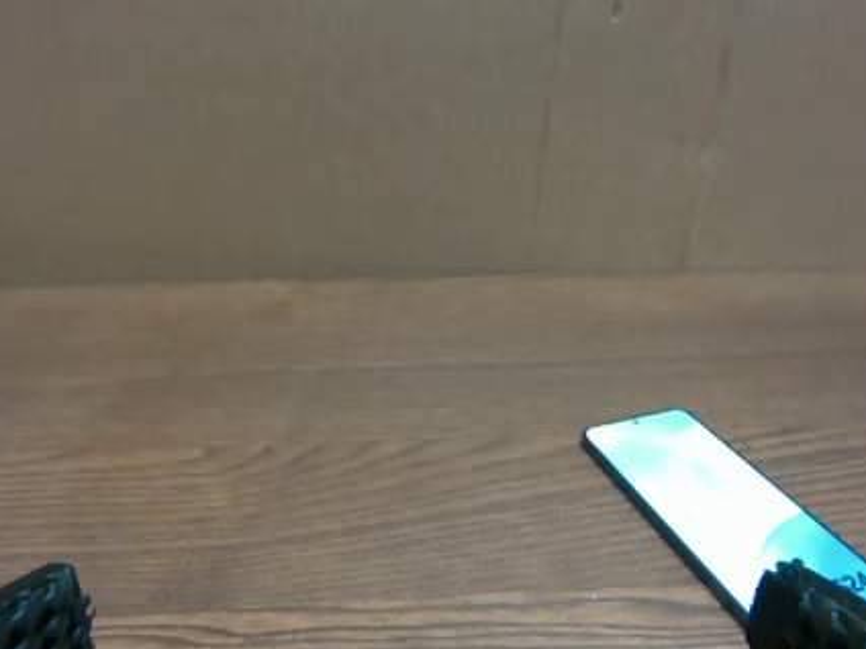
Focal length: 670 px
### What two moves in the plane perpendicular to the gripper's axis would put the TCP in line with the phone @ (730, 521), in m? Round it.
0.16 m to the right; 0.14 m down

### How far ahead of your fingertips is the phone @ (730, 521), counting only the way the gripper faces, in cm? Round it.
around 20 cm

